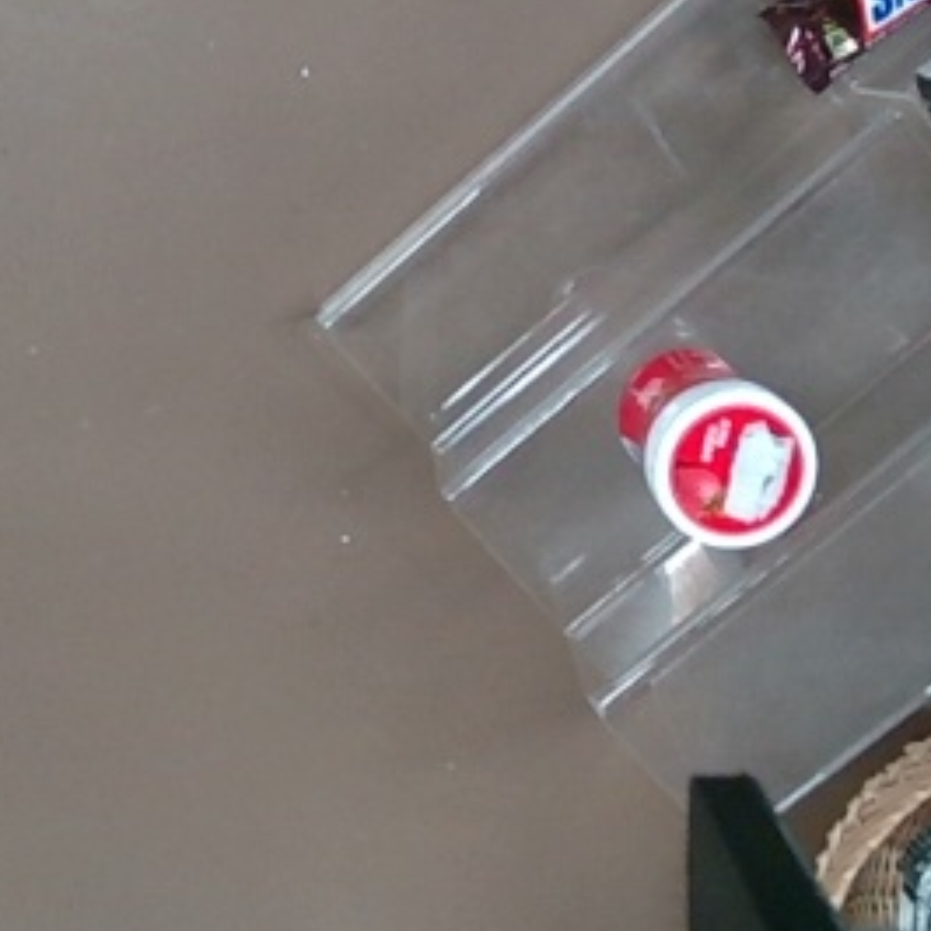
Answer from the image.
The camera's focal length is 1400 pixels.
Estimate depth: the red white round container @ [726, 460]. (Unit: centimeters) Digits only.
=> 41.0
